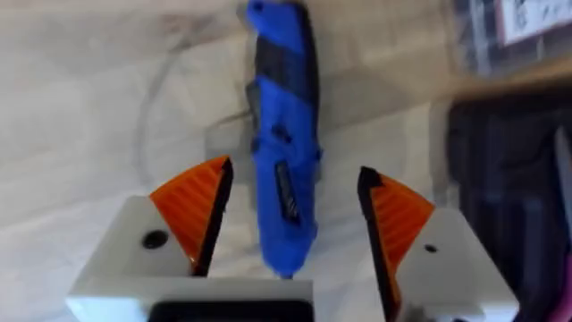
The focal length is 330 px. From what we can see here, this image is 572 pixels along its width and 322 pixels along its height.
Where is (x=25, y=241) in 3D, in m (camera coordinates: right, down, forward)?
(-0.218, 0.070, 0.269)

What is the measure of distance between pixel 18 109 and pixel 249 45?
182 mm

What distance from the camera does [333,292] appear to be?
31.7cm

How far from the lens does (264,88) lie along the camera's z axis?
236 millimetres

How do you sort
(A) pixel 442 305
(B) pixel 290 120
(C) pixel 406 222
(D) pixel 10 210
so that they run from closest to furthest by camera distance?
1. (A) pixel 442 305
2. (C) pixel 406 222
3. (B) pixel 290 120
4. (D) pixel 10 210

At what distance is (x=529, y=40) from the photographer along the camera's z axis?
10.06 inches

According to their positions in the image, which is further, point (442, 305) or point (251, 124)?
point (251, 124)

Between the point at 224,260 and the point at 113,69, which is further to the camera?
the point at 224,260

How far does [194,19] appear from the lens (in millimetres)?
249

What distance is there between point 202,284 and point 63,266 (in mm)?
239

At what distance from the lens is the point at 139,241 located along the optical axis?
0.132 metres

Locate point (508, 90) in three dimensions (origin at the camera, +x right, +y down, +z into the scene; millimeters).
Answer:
(197, -59, 294)

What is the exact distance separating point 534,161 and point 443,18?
13.4 cm

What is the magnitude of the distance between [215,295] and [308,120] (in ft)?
0.521

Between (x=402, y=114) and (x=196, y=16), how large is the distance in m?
0.187

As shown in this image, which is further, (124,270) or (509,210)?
(509,210)

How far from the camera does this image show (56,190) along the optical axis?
0.263 m

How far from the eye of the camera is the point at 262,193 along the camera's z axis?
9.95 inches

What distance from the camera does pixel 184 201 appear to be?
0.161 meters

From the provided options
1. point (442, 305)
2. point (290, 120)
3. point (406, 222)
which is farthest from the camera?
point (290, 120)

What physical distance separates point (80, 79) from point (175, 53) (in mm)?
74

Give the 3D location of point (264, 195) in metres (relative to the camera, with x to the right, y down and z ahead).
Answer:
(-0.019, 0.030, 0.251)

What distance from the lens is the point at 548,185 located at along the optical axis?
247mm
